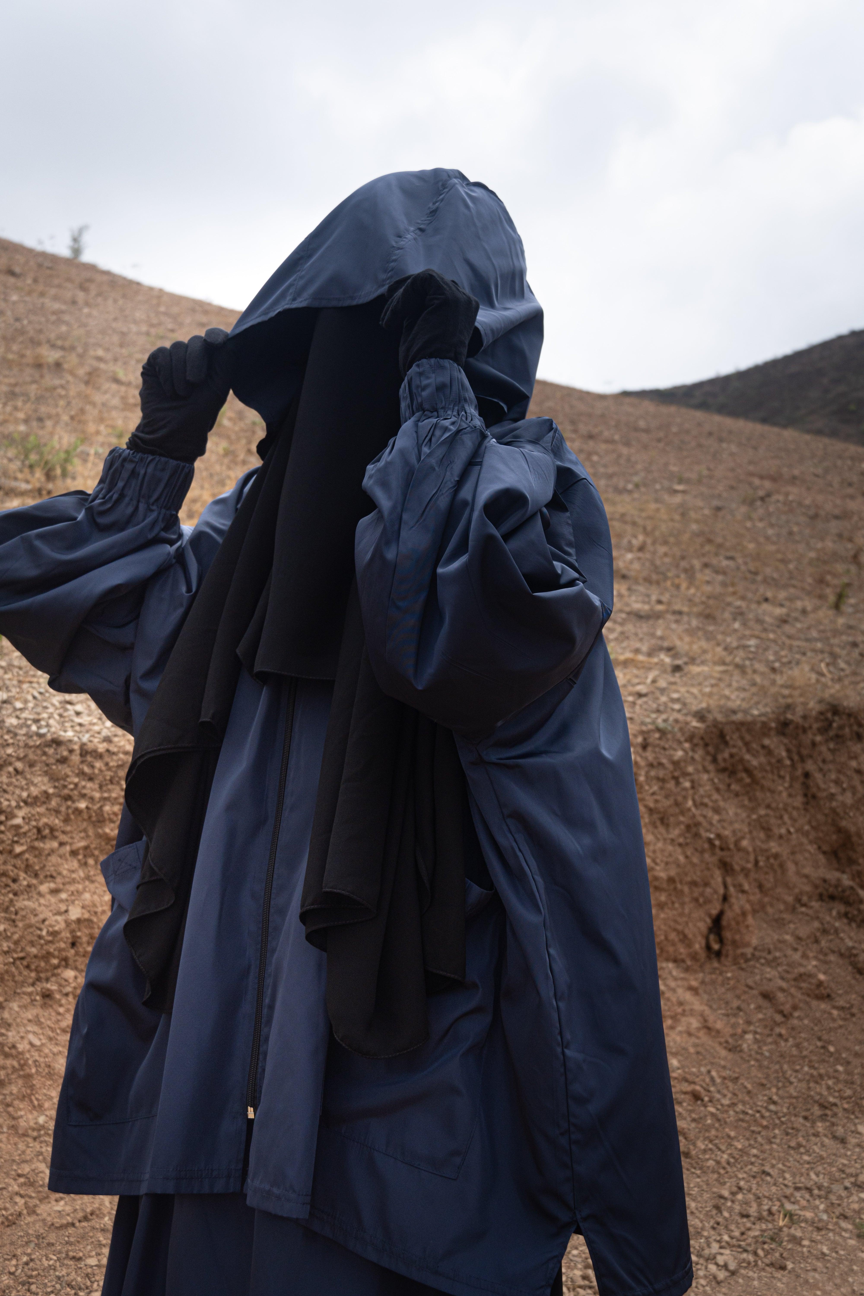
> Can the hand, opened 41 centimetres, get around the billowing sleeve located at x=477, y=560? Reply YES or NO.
YES.
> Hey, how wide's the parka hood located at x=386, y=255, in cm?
Probably around 27.6 centimetres.
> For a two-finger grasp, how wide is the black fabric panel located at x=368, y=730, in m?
0.288 metres
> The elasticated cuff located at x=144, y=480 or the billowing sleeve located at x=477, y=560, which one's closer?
The billowing sleeve sits closer.
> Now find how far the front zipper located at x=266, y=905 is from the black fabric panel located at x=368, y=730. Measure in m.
0.198 metres
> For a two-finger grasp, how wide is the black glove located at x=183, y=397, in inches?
It's about 3.5 inches across.
